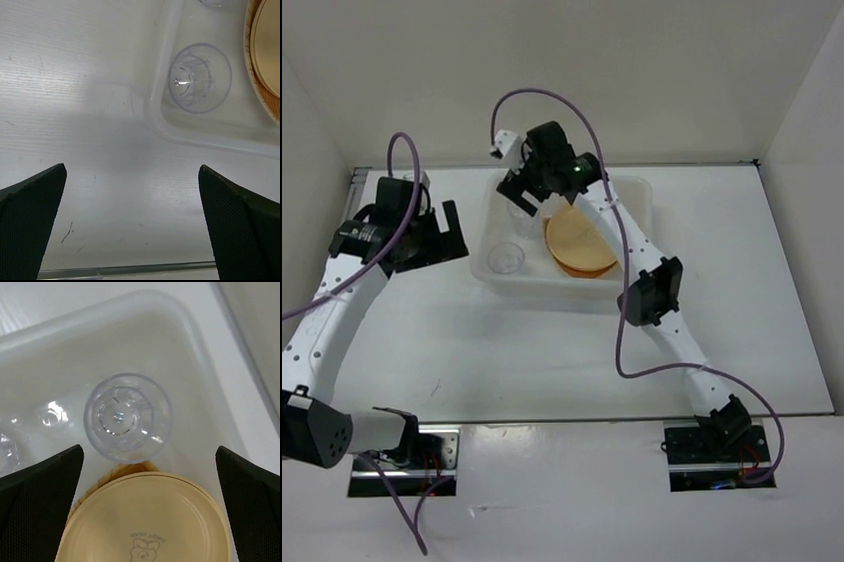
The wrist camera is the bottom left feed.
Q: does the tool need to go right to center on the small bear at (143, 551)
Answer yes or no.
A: No.
